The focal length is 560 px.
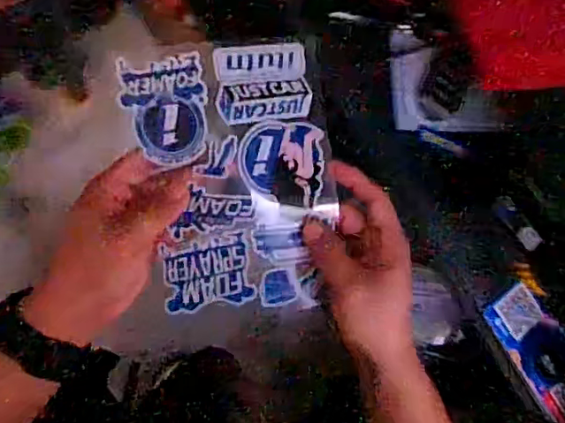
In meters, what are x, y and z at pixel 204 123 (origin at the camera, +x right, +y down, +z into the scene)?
(-0.054, -0.061, 0.392)

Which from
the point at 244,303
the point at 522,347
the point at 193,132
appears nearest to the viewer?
the point at 193,132

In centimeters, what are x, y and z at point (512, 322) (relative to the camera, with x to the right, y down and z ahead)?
(32.1, 15.6, 76.8)

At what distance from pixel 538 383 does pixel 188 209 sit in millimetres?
606

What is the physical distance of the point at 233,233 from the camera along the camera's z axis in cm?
42.0

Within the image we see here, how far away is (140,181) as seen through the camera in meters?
0.40

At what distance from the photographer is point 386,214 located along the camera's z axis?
0.43 metres

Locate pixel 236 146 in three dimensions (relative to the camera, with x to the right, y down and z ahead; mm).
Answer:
(-33, -46, 402)

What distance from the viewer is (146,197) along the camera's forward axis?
0.40 m

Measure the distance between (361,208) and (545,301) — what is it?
1.515ft

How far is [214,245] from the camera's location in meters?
0.42

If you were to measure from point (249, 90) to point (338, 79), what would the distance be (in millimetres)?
434

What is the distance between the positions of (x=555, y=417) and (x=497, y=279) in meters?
0.20

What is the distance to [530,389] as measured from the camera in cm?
77.2

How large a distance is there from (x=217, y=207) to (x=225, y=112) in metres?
0.07

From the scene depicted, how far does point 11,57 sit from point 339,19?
42.3 centimetres

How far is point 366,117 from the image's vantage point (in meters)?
0.82

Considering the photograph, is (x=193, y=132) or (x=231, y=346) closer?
(x=193, y=132)

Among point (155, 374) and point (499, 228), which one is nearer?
point (155, 374)

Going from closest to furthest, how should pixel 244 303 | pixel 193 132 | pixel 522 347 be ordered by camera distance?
pixel 193 132
pixel 244 303
pixel 522 347

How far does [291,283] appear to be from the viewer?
0.43 metres

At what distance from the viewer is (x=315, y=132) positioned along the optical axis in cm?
42.0
